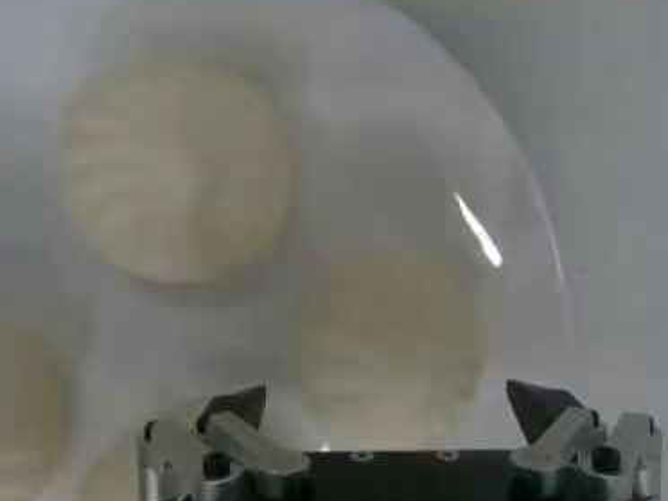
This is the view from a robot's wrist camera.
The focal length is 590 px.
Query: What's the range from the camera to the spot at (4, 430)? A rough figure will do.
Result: 8 in
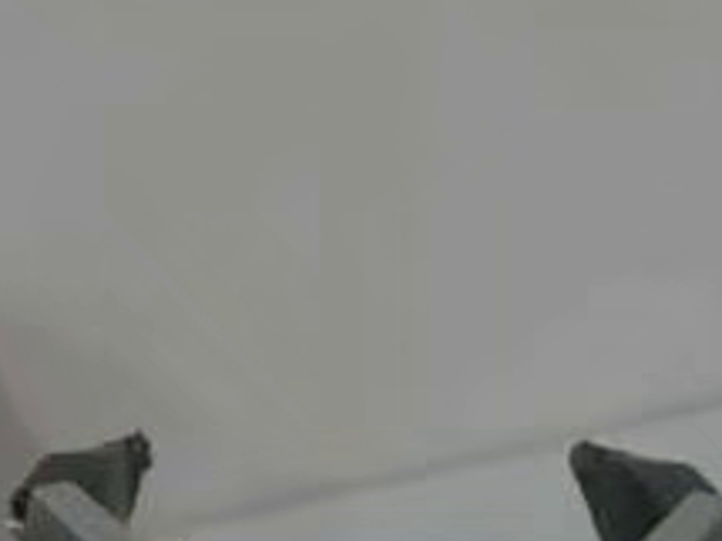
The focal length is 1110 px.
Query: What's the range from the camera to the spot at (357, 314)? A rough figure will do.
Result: 27 in
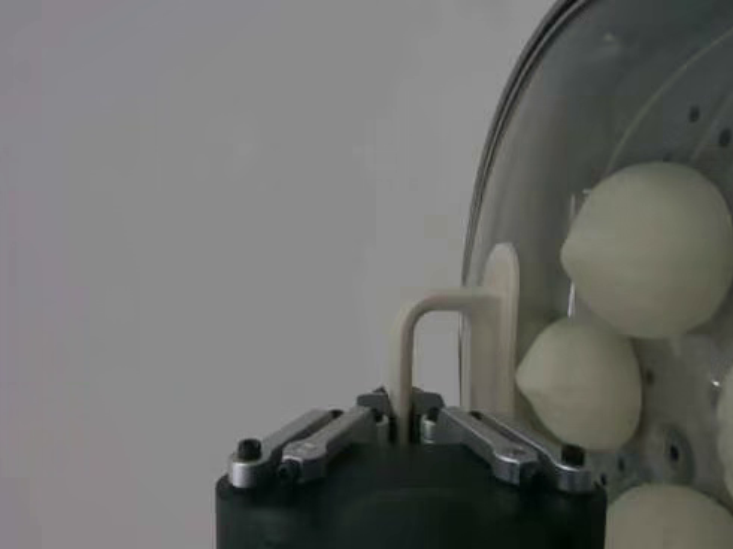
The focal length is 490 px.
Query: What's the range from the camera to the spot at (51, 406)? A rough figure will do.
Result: 19 in
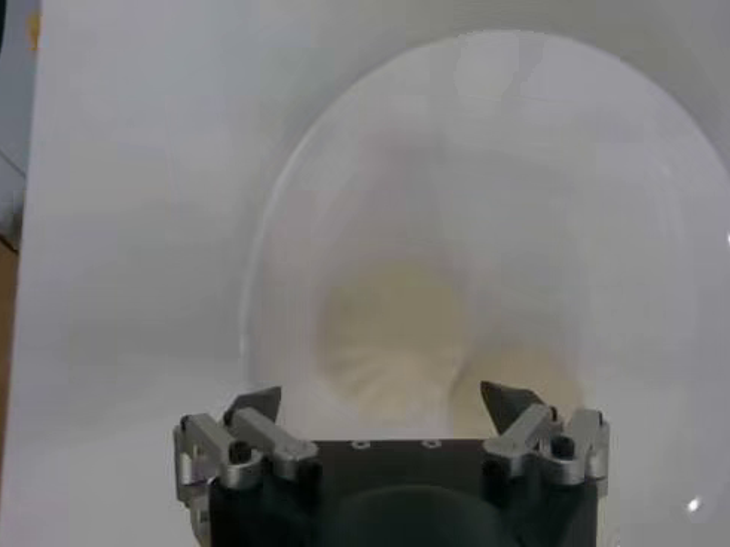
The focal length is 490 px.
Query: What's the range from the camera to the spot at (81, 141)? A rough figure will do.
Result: 9 in
